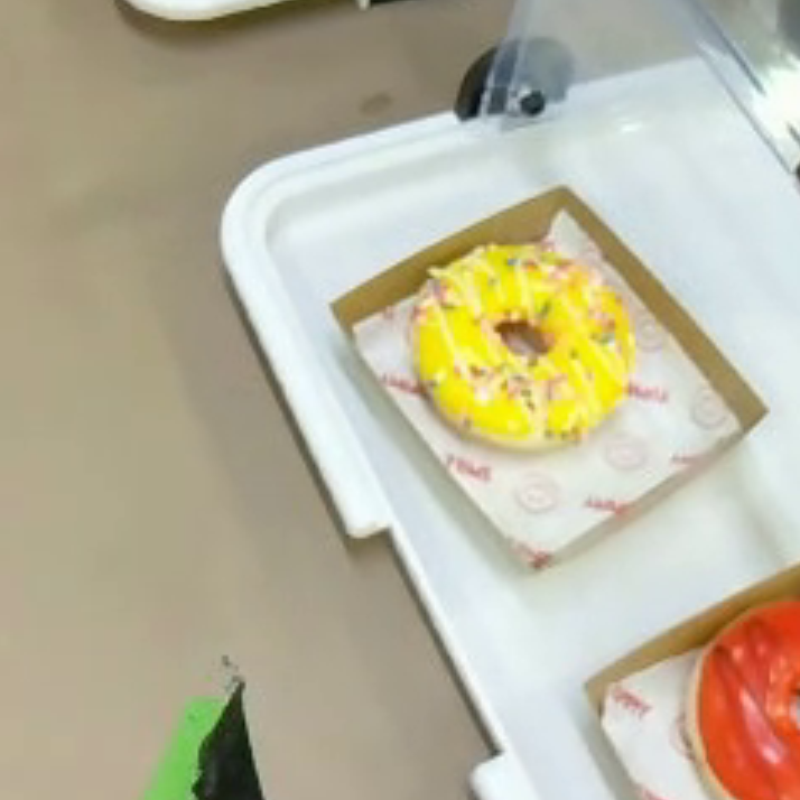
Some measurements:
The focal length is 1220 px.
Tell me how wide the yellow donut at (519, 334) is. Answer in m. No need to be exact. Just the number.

0.10

